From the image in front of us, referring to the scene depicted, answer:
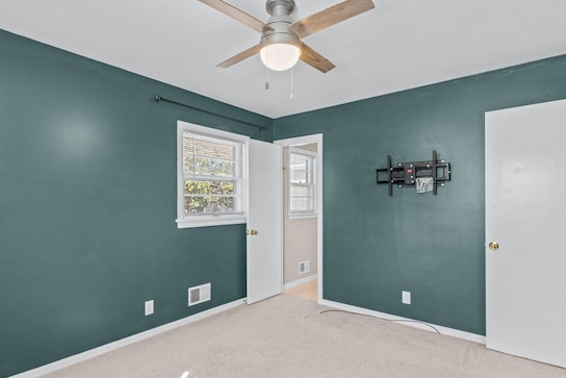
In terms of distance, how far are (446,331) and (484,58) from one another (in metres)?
2.57

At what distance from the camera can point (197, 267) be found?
3.55 meters

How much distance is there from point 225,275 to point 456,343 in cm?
250

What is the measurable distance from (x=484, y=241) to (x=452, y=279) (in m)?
0.49

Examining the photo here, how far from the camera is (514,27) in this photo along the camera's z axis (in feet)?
7.54

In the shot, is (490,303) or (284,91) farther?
(284,91)

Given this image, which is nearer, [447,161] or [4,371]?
[4,371]

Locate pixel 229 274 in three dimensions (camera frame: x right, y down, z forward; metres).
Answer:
(-0.67, 1.05, 3.93)

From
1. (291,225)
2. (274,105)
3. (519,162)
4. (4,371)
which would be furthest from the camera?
(291,225)

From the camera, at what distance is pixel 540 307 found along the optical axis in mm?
2670

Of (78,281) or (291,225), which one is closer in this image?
(78,281)

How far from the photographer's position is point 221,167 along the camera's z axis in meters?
3.97

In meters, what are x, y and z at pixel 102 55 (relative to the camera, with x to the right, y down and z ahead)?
(-1.53, -1.13, 2.66)

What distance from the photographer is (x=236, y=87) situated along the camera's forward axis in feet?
11.3

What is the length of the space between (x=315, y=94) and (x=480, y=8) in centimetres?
183

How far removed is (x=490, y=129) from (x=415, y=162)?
2.46 ft

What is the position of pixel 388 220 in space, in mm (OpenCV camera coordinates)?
(1190, 353, 3660)

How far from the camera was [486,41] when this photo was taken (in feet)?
8.15

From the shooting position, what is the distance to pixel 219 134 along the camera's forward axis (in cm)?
383

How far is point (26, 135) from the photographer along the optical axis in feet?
7.70

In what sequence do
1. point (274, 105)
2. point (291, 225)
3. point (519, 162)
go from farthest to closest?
1. point (291, 225)
2. point (274, 105)
3. point (519, 162)

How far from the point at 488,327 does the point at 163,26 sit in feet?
11.9

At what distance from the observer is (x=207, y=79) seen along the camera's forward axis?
10.5 feet
